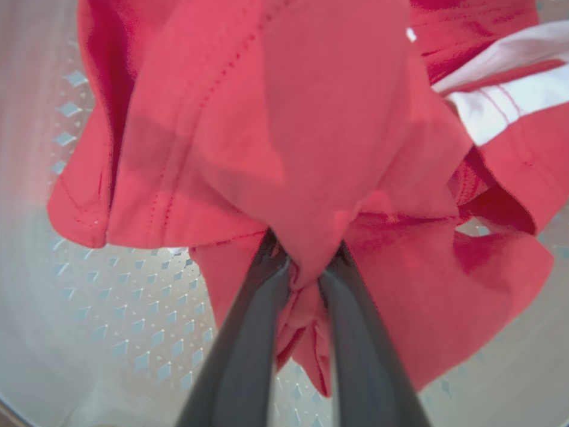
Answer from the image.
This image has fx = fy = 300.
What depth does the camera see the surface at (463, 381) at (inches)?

6 inches

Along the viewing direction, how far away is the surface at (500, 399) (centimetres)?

14 centimetres

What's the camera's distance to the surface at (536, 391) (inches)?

5 inches

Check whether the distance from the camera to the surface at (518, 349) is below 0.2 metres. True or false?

true

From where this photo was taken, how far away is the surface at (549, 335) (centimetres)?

13 centimetres

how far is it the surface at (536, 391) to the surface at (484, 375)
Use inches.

1 inch

